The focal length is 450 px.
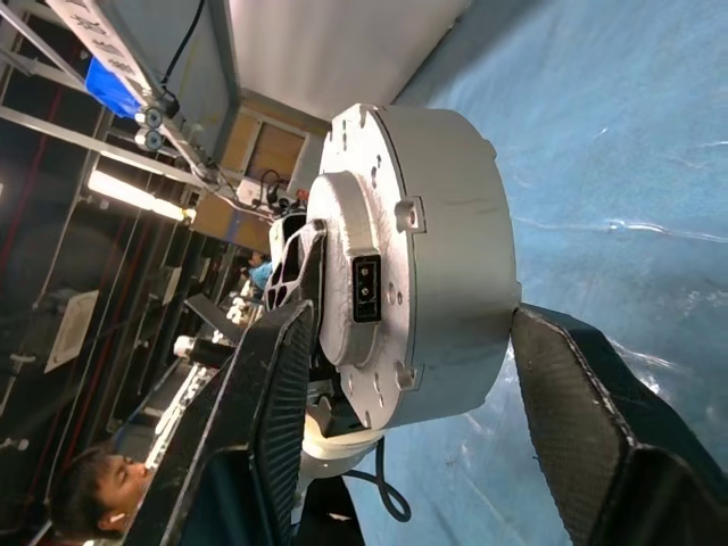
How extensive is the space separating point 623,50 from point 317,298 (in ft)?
0.870

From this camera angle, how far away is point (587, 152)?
27.4cm

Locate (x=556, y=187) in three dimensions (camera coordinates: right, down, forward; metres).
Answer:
(0.128, -0.057, 0.293)

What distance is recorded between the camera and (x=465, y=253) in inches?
3.71

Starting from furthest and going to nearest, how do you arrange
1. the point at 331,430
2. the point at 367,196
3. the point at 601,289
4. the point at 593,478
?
the point at 601,289 → the point at 331,430 → the point at 367,196 → the point at 593,478

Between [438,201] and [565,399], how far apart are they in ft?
0.149

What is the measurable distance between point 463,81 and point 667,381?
465 millimetres

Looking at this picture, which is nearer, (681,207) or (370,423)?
(370,423)

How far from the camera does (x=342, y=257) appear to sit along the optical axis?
11.1cm

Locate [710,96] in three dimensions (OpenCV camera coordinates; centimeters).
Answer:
(16.0, -8.2, 20.5)

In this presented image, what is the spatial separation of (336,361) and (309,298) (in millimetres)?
21

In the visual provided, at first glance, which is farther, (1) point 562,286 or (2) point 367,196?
(1) point 562,286

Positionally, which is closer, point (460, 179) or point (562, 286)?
point (460, 179)

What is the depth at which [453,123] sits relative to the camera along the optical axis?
111 mm

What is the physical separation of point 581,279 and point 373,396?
6.97 inches

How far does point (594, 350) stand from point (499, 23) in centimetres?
51.5

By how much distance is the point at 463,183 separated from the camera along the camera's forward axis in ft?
0.325

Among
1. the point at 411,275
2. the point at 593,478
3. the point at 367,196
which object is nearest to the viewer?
the point at 593,478

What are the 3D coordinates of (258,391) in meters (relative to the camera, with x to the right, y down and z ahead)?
(-0.015, 0.018, 0.068)

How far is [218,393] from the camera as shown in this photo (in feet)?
0.224

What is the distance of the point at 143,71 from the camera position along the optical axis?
530 mm

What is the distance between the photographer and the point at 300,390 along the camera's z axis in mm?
85

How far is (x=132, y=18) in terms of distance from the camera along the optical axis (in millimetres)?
468
